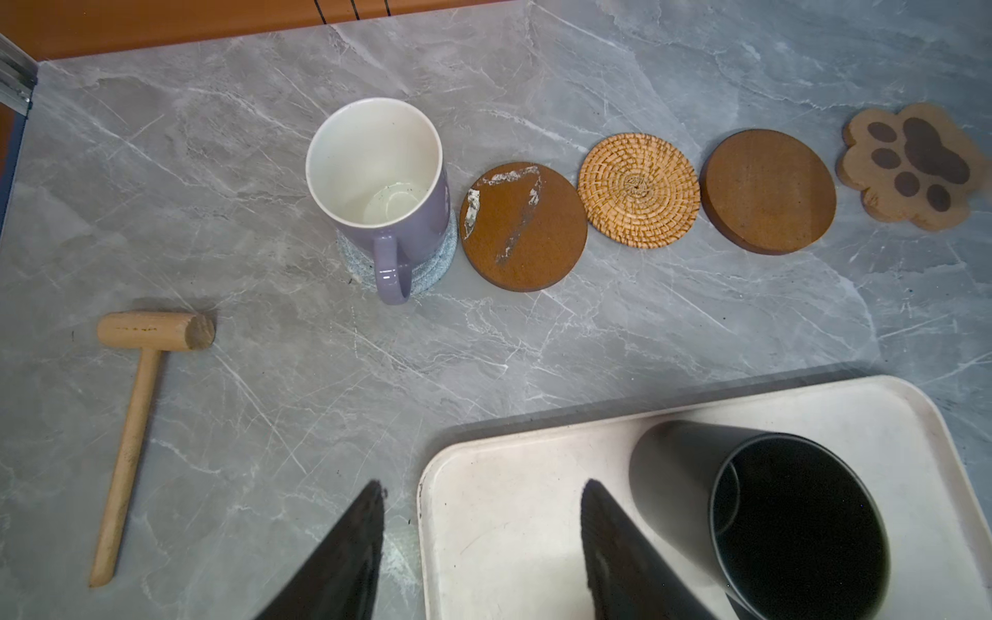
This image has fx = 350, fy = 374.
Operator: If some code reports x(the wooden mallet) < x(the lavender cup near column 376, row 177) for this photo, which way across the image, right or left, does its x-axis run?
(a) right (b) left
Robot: a
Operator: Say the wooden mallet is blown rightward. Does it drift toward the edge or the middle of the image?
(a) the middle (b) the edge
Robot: a
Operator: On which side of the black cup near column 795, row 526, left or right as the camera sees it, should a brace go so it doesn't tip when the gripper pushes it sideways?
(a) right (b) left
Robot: a
